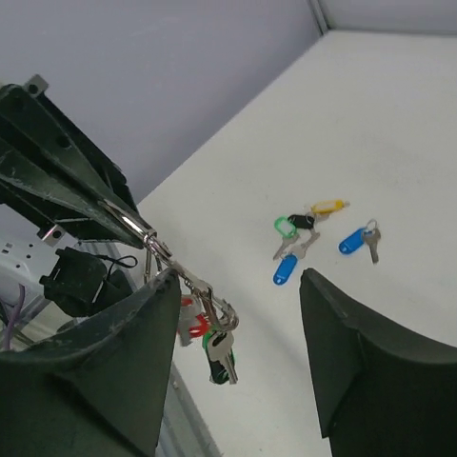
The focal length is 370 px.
### Distance between end-effector fingertips and the silver key at (288,242)? Measure in centimeters.
39.7 centimeters

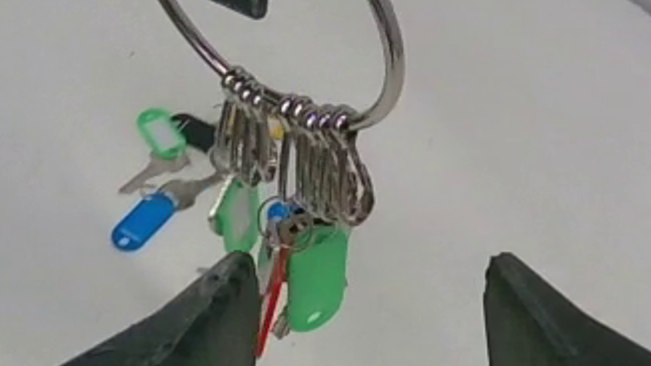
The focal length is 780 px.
### Distance between end-effector fingertips and the green-capped key at (318,267)? Measure in centimeters.
10.8 centimeters

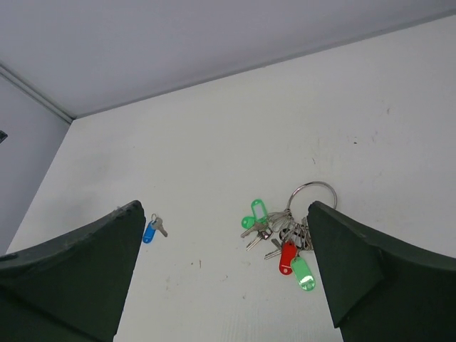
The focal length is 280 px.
### Distance between end-effector fingertips and the green tag at (300,267)? Measure in centimeters.
29.8 centimeters

